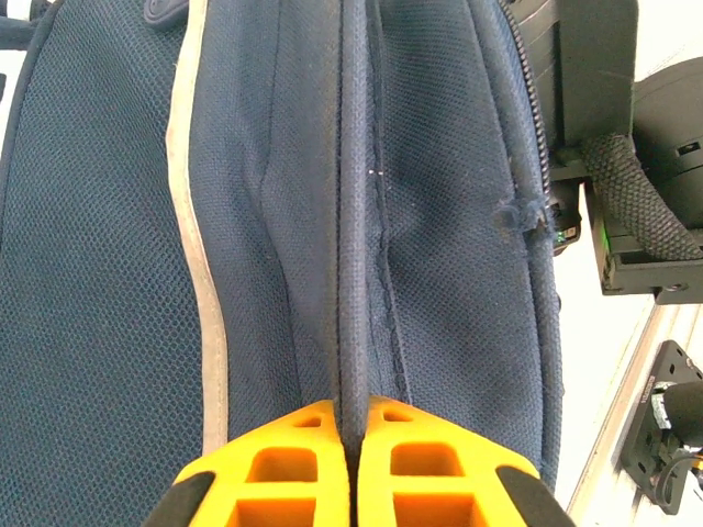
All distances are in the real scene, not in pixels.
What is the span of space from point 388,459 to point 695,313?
0.697 m

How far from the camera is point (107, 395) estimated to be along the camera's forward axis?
134 mm

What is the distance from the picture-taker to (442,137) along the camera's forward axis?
0.102 metres

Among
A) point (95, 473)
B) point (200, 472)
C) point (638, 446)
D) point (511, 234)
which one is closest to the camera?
point (200, 472)

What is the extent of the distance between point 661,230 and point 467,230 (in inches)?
2.96

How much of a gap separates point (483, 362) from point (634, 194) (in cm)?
8.2

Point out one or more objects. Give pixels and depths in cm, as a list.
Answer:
- backpack (110,275): 13.9 cm

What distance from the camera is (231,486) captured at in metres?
0.060

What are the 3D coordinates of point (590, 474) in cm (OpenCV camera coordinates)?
(22.3, 19.4, 39.1)

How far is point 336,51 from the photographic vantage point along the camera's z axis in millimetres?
83

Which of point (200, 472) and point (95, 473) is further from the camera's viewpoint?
point (95, 473)

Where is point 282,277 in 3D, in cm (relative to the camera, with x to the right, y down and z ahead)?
(-1.8, 0.4, 11.6)

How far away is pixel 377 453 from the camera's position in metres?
0.068

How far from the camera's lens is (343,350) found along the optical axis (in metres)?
0.073

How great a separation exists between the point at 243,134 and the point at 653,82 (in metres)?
0.139

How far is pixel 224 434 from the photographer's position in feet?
0.401

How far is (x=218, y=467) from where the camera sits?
0.065 meters

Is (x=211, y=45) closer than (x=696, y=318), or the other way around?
(x=211, y=45)
